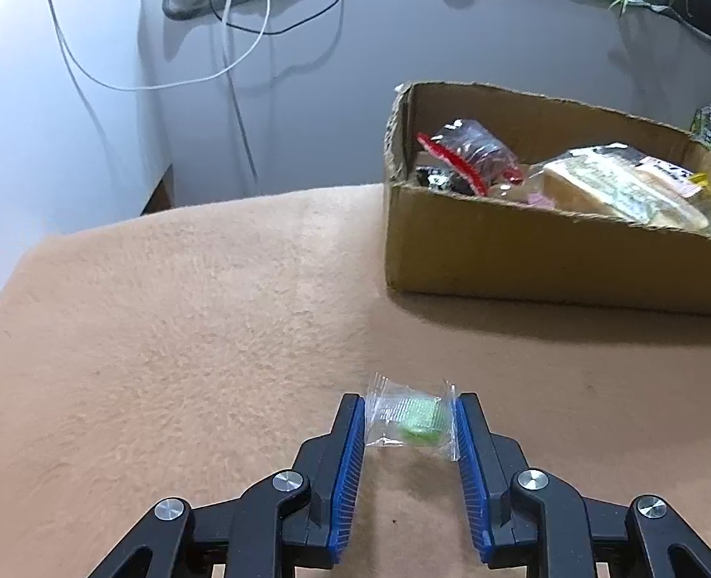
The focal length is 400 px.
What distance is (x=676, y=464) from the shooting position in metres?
0.117

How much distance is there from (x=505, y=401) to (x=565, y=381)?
0.032 metres

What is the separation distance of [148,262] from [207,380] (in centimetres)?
10.6

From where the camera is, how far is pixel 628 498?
0.368 feet

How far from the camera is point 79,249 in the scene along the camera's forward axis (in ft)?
0.810

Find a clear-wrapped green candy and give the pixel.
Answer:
(412, 418)

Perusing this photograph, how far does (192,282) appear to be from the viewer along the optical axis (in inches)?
8.36

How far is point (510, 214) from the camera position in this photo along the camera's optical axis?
14.5cm

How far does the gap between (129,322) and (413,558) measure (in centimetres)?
18.0

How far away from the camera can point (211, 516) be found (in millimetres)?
73

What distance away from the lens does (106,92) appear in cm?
39.6

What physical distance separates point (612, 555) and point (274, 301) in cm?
17.8

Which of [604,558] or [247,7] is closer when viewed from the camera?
[604,558]

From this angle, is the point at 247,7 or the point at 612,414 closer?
the point at 612,414

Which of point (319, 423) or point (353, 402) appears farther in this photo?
point (319, 423)

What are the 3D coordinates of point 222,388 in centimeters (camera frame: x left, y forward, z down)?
(5.9, 16.3, 4.3)

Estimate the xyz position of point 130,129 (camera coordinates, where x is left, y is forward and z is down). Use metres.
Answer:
(0.334, 0.479, -0.229)

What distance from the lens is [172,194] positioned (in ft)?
2.245
